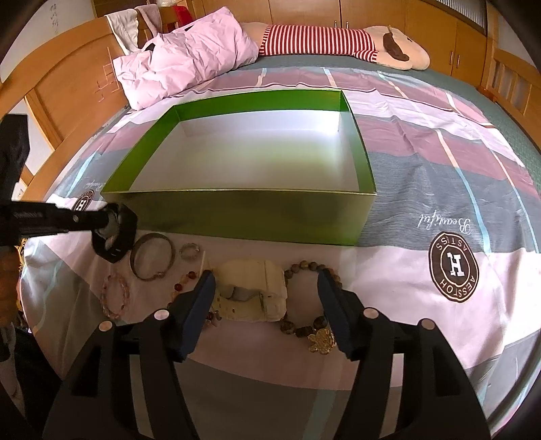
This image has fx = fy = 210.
Has pixel (96, 179) got more than 10 cm of space between it and the camera?
=> Yep
Find the real distance, not the image one, between pixel (129, 159) and pixel (408, 182).
=> 36 cm
What is the distance between the camera and pixel (206, 235)?
=> 21 cm
i need the depth for pixel (208, 204)
=> 17 cm
Tell me which of pixel (408, 182) and pixel (220, 299) is more distant from the lens.
=> Pixel (408, 182)
How far from the camera would you say pixel (129, 159) is?
=> 22 cm
What is the true 3D distance from pixel (206, 235) to pixel (335, 118)?
=> 24 cm
